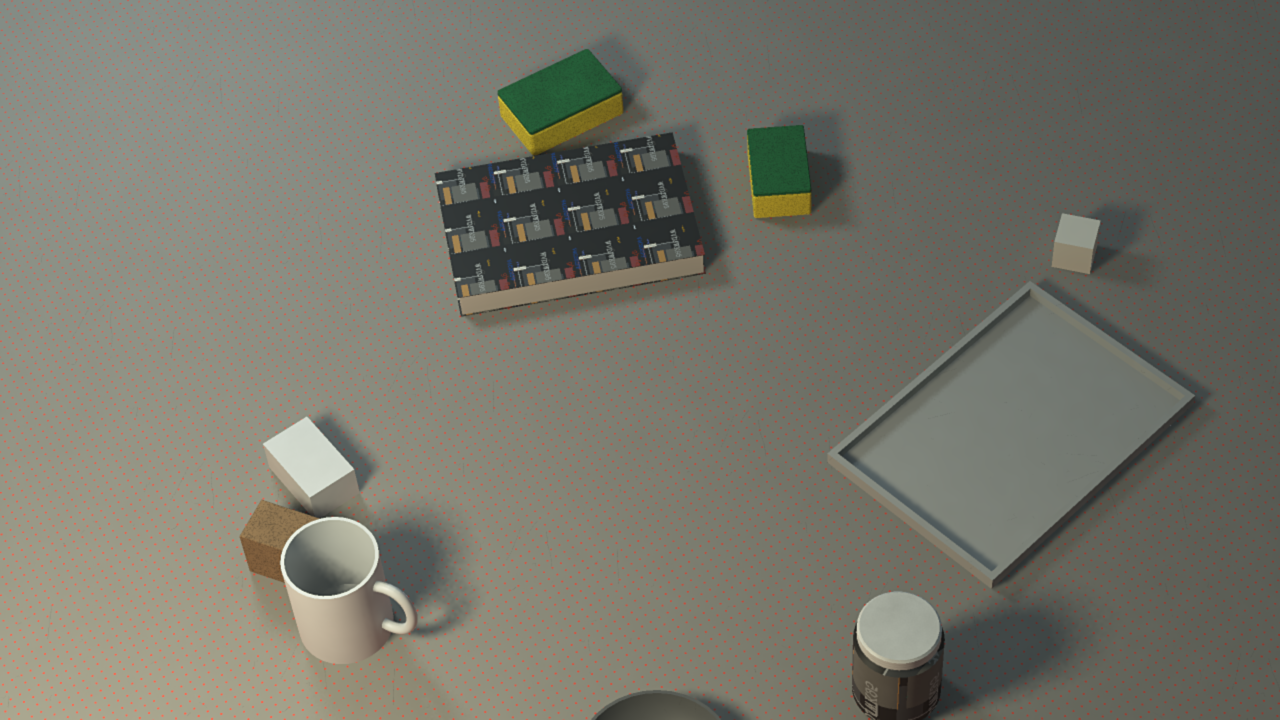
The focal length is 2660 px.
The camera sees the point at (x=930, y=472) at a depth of two hundred fifty centimetres.
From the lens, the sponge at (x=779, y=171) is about two hundred sixty-nine centimetres away.
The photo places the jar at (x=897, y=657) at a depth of two hundred twenty-six centimetres.
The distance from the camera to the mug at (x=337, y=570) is two hundred forty-four centimetres.
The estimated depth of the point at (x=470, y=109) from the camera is two hundred eighty-two centimetres.
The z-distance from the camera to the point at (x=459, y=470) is two hundred fifty-three centimetres.
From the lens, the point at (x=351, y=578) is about two hundred forty-five centimetres away.
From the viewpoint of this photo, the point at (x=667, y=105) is two hundred eighty-one centimetres away.
